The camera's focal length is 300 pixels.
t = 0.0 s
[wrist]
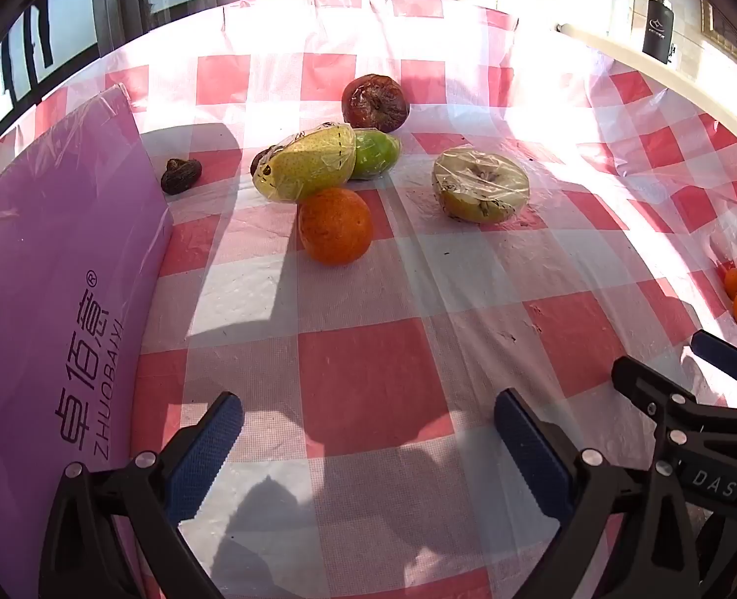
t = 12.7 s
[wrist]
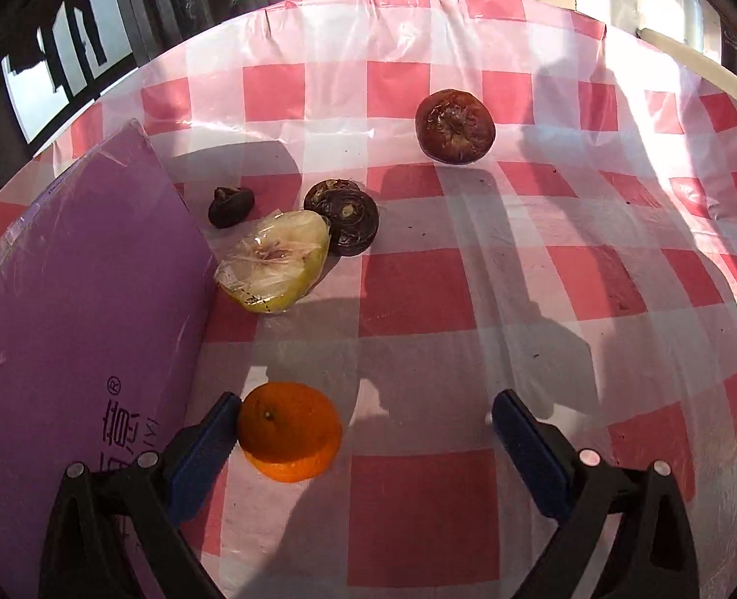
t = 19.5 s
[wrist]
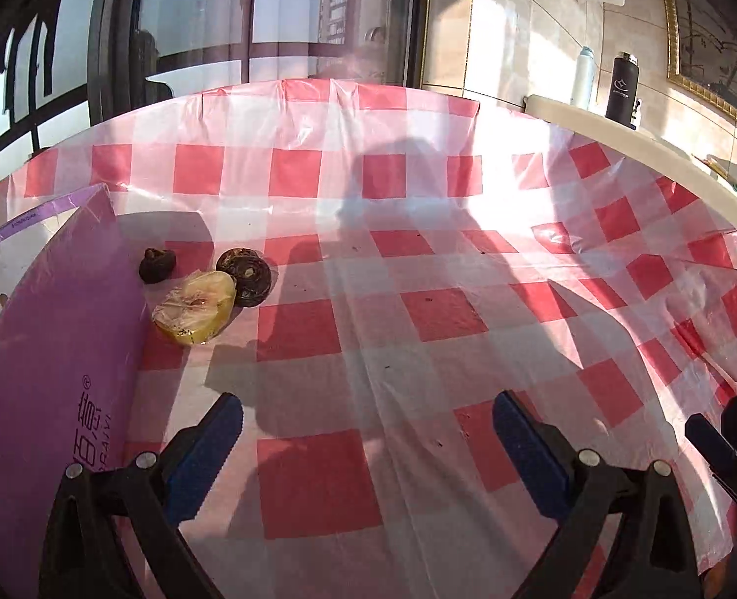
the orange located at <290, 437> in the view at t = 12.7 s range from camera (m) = 0.088
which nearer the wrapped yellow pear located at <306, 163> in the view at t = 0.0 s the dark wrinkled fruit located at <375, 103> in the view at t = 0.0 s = wrapped yellow pear
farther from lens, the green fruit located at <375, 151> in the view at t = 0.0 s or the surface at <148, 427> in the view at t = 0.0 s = green fruit located at <375, 151> in the view at t = 0.0 s
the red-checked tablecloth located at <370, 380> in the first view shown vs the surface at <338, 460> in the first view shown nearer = surface at <338, 460> in the first view shown
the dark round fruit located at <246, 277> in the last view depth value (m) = 0.220
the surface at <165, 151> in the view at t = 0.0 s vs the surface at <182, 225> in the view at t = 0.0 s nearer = surface at <182, 225> in the view at t = 0.0 s
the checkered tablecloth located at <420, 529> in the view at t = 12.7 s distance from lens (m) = 0.087
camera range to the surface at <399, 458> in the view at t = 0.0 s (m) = 0.101
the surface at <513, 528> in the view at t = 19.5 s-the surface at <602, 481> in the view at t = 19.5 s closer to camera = surface at <602, 481> in the view at t = 19.5 s
